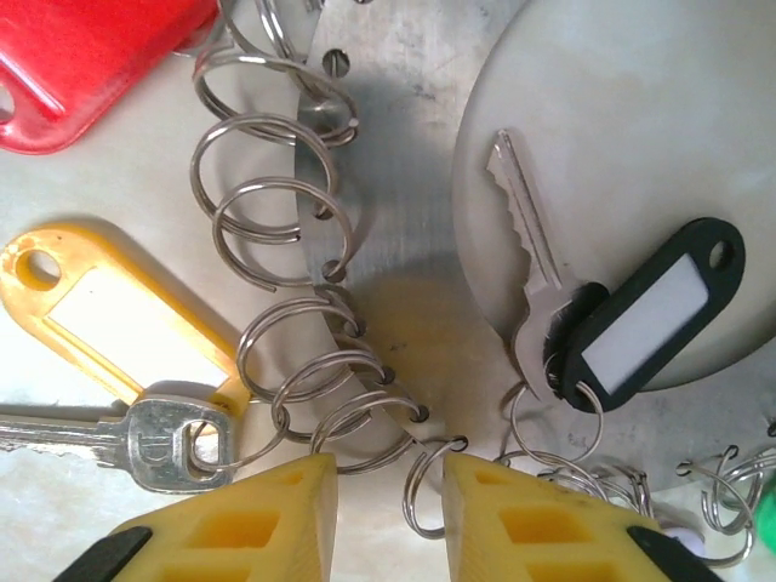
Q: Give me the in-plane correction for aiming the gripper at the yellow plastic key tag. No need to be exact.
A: 5 cm to the left, then 3 cm up.
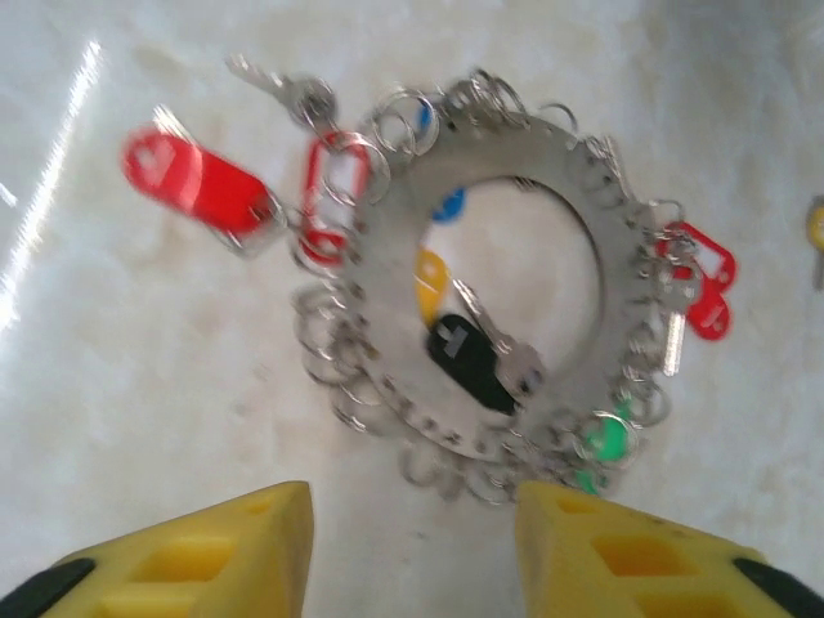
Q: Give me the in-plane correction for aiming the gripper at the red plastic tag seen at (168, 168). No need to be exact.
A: 8 cm to the left, then 4 cm up.
